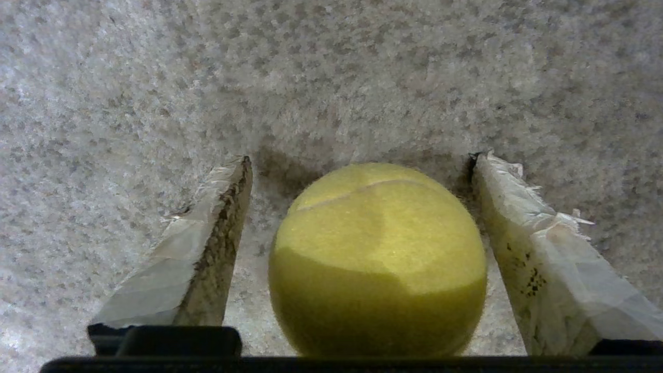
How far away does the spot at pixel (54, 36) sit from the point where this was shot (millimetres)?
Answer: about 116 mm
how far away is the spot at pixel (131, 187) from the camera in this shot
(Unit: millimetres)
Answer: about 140 mm
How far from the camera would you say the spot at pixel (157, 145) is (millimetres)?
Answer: about 131 mm
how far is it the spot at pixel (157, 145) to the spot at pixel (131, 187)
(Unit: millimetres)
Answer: about 24 mm
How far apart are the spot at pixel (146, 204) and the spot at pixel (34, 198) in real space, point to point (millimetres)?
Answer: about 51 mm
